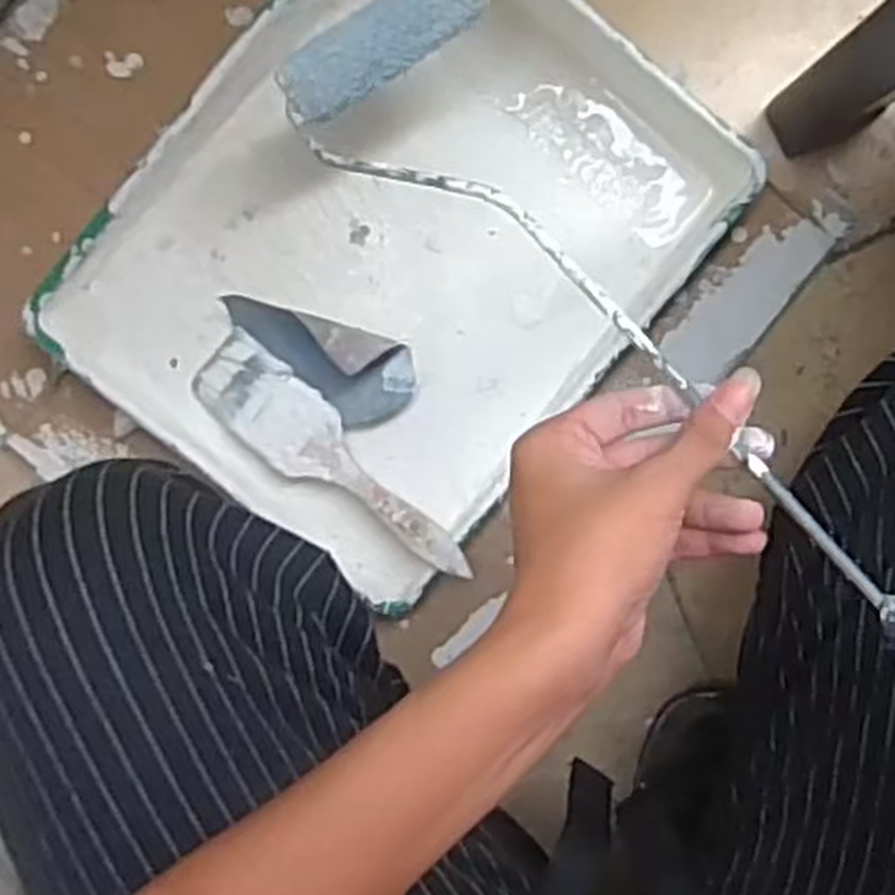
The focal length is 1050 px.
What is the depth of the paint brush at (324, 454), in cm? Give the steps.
Edge pixels: (208, 358), (471, 577)
Actual span across the view ≈ 20.6 cm
Apparent span = √((471 − 208)² + (577 − 358)²) = 342 px
Distance from the camera = focal length × actual span / apparent span = 1050 × 20.6 / 342 = 63.2 cm
